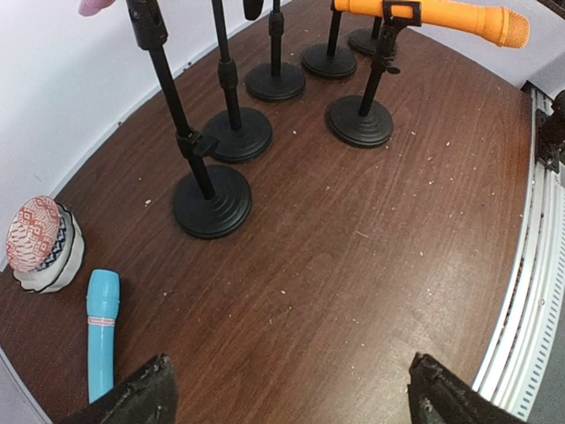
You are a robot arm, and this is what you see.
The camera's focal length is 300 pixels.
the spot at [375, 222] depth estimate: 40.0 centimeters
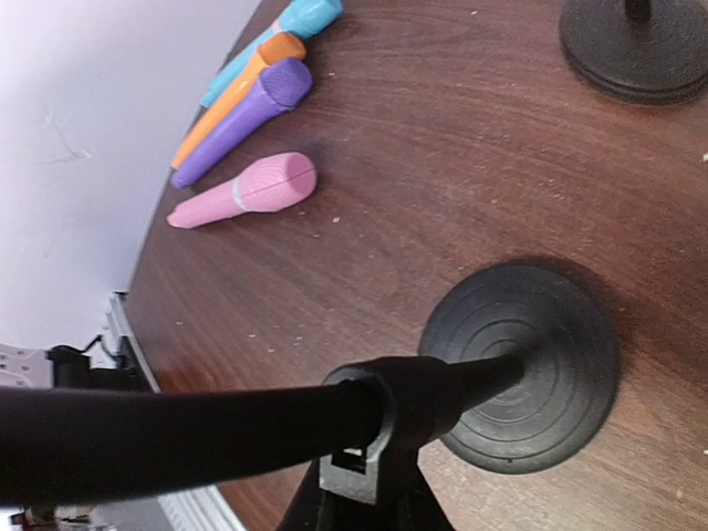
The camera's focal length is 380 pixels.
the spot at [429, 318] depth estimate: 20.9 centimeters
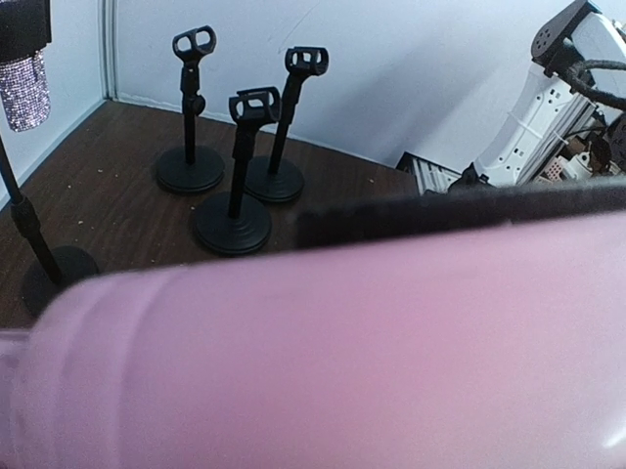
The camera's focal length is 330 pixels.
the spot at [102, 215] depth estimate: 40.2 centimeters
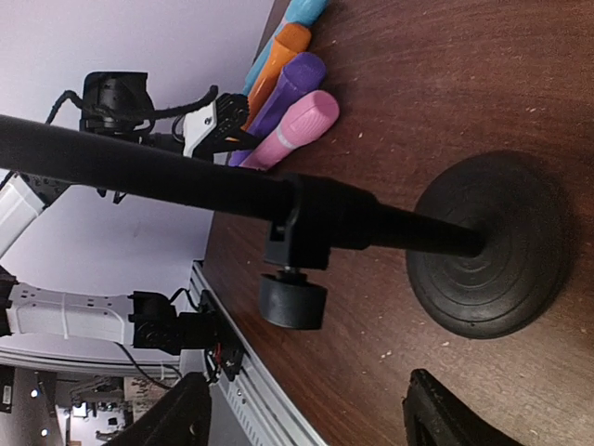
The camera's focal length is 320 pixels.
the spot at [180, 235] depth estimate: 65.0 centimeters
